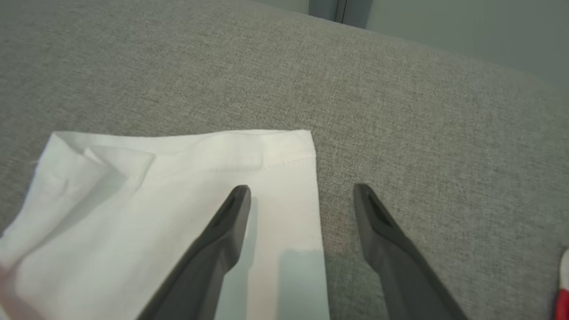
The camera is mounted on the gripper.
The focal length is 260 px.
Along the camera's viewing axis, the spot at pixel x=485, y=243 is ten centimetres out.
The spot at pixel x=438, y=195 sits eleven centimetres from the camera.
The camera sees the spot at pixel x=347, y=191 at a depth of eleven centimetres.
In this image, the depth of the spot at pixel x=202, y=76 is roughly fourteen centimetres.
